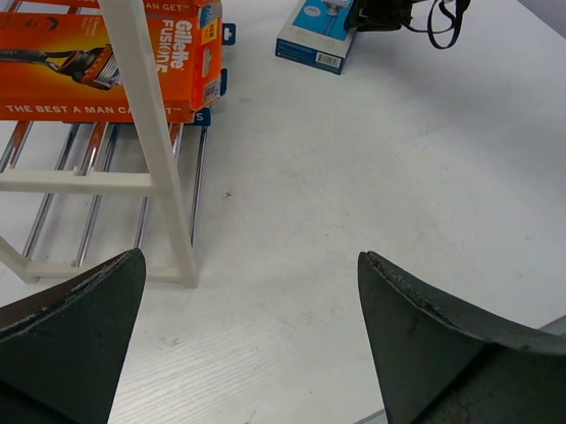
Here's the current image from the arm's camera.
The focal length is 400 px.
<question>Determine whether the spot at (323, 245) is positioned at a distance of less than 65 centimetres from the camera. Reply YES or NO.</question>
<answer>YES</answer>
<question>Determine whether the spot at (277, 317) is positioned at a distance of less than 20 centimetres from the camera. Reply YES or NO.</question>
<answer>NO</answer>
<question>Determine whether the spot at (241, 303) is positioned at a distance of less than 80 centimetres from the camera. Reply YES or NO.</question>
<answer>YES</answer>
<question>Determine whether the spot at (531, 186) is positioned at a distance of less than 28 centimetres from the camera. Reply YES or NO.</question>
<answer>NO</answer>
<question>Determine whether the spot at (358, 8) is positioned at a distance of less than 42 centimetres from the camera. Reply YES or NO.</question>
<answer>NO</answer>
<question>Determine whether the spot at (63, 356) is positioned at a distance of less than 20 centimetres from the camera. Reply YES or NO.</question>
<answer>YES</answer>
